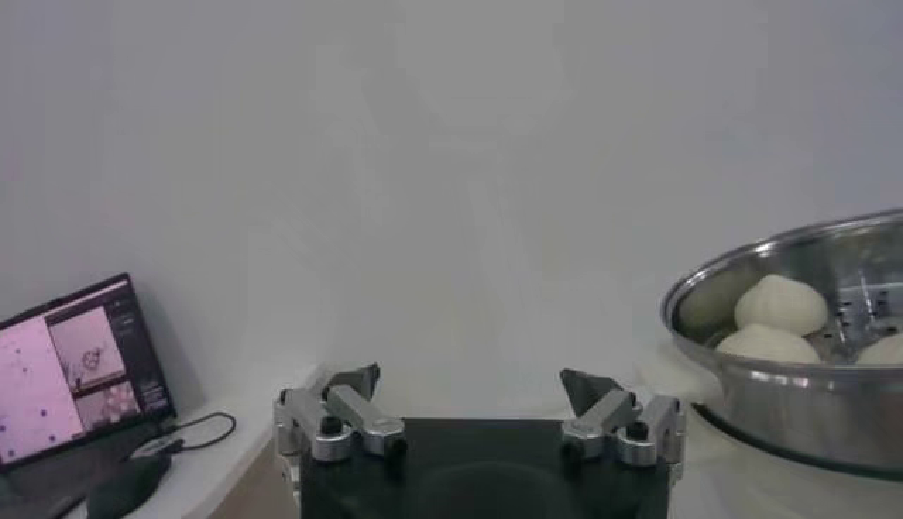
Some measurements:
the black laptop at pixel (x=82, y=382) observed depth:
77 centimetres
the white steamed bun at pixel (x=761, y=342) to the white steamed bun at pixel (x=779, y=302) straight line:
10 centimetres
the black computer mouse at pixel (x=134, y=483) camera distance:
50 centimetres
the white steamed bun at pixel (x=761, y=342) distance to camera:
38 centimetres
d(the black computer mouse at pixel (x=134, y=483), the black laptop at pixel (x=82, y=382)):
39 centimetres
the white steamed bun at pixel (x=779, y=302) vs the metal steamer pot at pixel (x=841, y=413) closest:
the metal steamer pot
